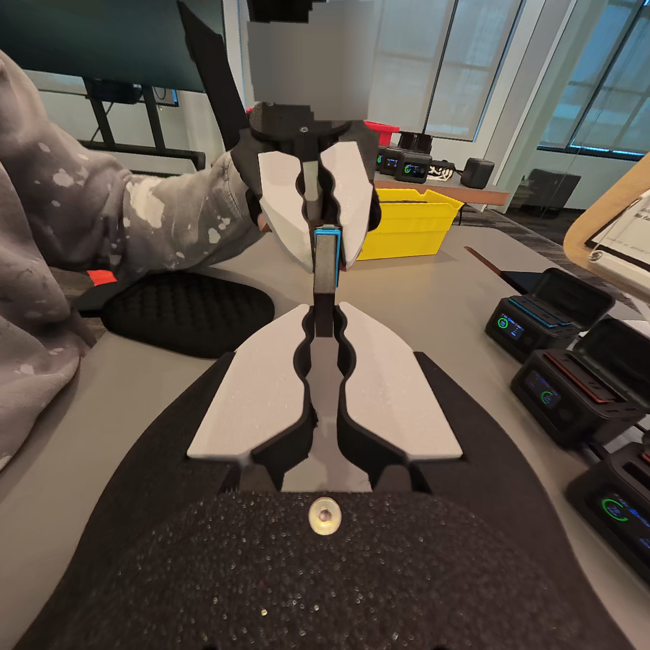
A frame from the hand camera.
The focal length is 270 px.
Q: What is the distance between the camera and point [494, 386]?
A: 285 mm
Q: What is the distance between the camera and point [429, 363]?
A: 90 mm
Q: What is the distance between the camera and point [98, 461]?
A: 192 mm
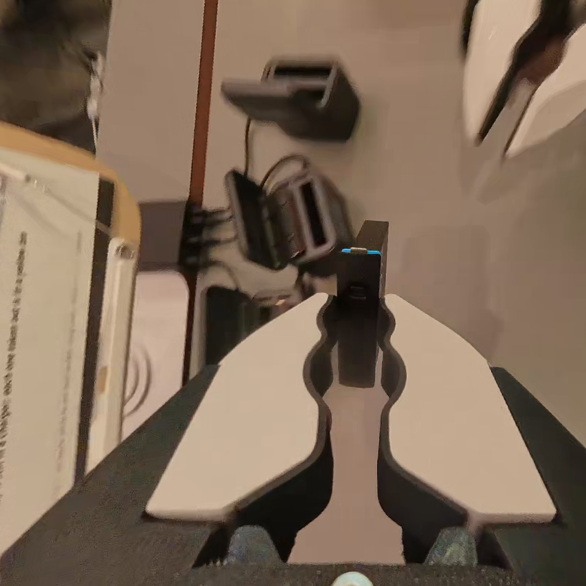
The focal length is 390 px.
Q: What is the distance between the camera and point [257, 259]?
A: 295 mm
Q: What is the distance between the camera and point [450, 367]?
A: 88 mm
Q: What is the distance between the camera and point [150, 308]?
A: 451 mm
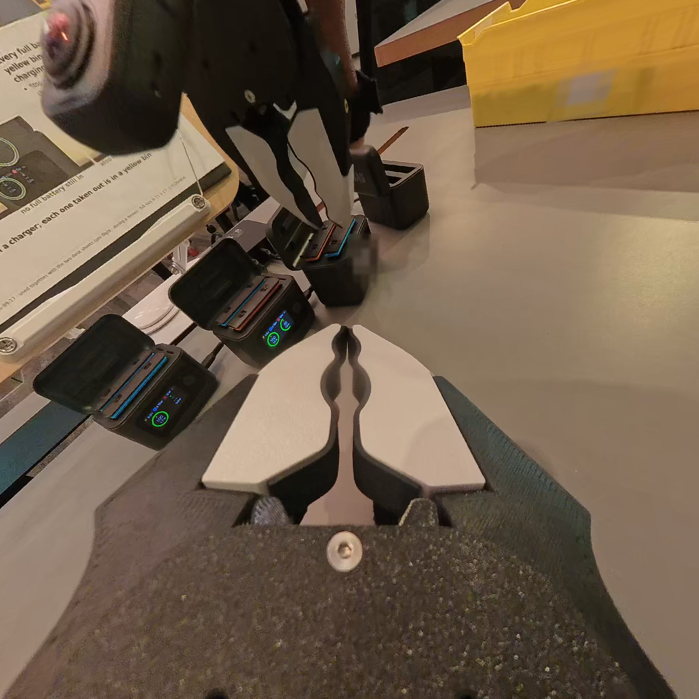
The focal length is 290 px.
Q: What is the distance between the camera and point [687, 399]?
A: 146 mm
Q: What is the distance between the camera and point [695, 239]?
A: 198 mm
Q: What is the distance between the camera and point [49, 580]?
A: 209 mm
